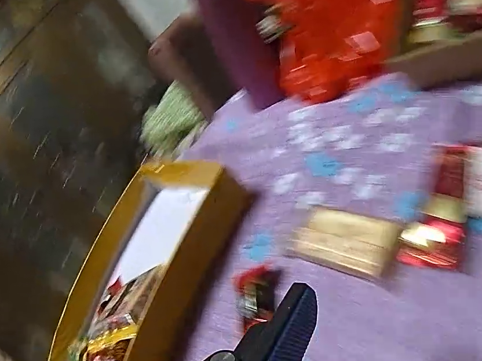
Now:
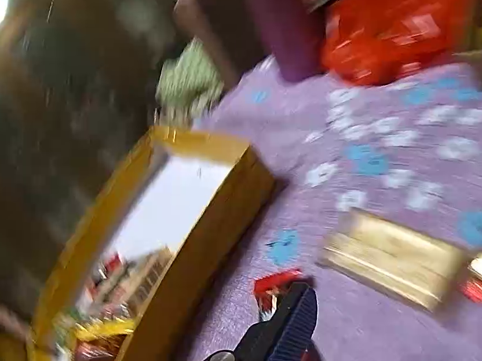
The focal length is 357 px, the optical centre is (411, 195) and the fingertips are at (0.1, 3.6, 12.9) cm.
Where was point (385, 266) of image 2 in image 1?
[337, 247]
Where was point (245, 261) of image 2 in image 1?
[228, 264]
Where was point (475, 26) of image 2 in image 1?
[404, 34]
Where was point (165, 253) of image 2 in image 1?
[160, 267]
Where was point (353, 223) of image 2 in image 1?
[311, 217]
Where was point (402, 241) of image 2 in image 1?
[350, 225]
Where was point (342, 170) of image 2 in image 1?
[302, 176]
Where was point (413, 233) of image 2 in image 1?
[359, 217]
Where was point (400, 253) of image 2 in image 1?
[348, 234]
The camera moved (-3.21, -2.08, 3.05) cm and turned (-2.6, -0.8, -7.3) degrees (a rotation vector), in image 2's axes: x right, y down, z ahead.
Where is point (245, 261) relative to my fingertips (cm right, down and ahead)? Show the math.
In image 1: (228, 264)
Lens distortion: significant, but it mostly cancels in the depth
Corrected for the turn = (228, 264) rotated by (2.6, 0.8, 7.3) degrees = (229, 224)
Disparity in y = 224 - 261 = -37 px
Pixels from centre = 224 - 195 = 29 px
Depth = (focal length · move down - pixels from centre · move ahead) / disparity = (357 · (-2.08) - 29 · 3.05) / (-37) = (-742.56 - 88.45) / (-37) = -831.01 / (-37) = 22.5 cm
Right of the camera ≈ -11.4 cm
Down from the camera ≈ 4.5 cm
From the fingertips = (right, down, depth) - fingertips = (-11.4, 4.5, 22.5) - (0.1, 3.6, 12.9) = (-11.5, 0.9, 9.6) cm
Between the fingers? no
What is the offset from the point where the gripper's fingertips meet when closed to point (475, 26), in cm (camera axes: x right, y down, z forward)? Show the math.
In image 1: (404, 34)
Lens distortion: too large to triangulate
Depth by eye ≈ 24.8 cm
Right of the camera ≈ 4.9 cm
Down from the camera ≈ -13.0 cm
From the fingertips = (right, down, depth) - fingertips = (4.9, -13.0, 24.8) - (0.1, 3.6, 12.9) = (4.8, -16.6, 11.9) cm
Between the fingers? no
